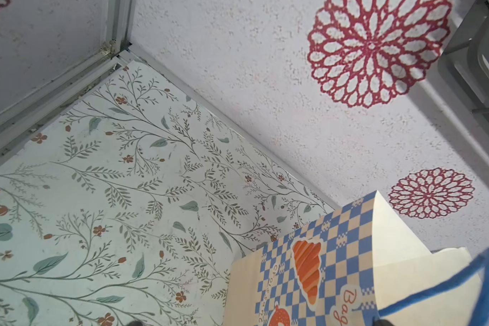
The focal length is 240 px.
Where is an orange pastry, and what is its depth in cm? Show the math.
Pixel: (307, 250)
Edge pixels: (305, 293), (307, 241)
Size in pixels = sqrt((307 - 305)^2 + (293 - 241)^2) = 52 px
Physical size: about 5.0 cm
Distance from the camera = focal length * physical size / size in pixels = 240 * 5.0 / 52 = 23.1 cm
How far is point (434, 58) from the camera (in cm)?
37.7
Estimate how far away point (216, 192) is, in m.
0.437
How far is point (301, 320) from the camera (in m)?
0.219
